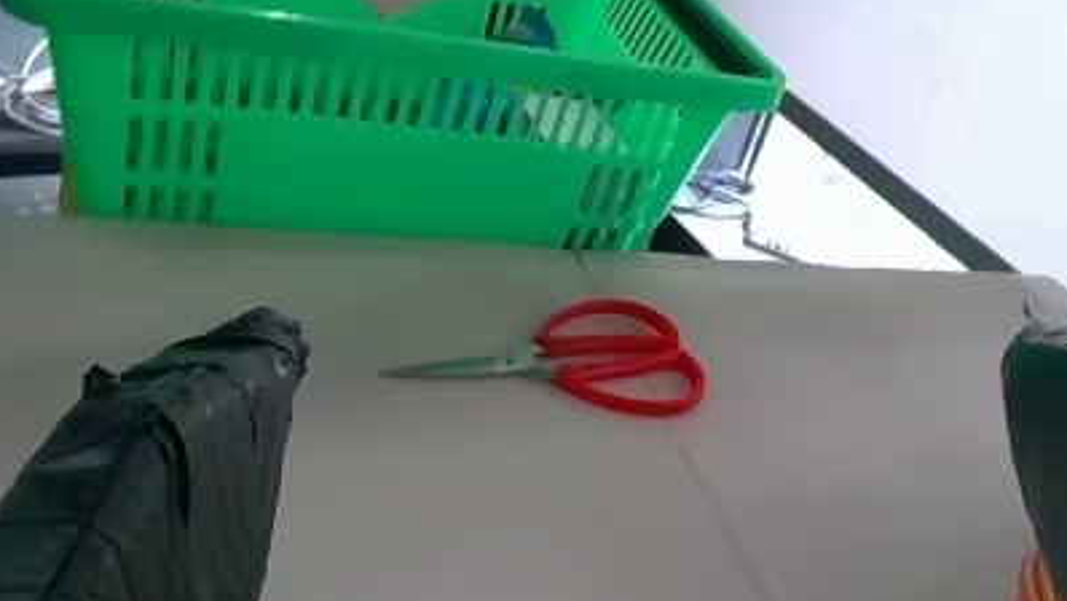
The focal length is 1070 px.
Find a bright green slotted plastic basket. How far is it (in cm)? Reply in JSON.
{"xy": [363, 84], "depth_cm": 52.4}
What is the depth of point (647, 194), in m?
0.613
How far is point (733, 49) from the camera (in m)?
0.630
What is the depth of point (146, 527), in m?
0.066
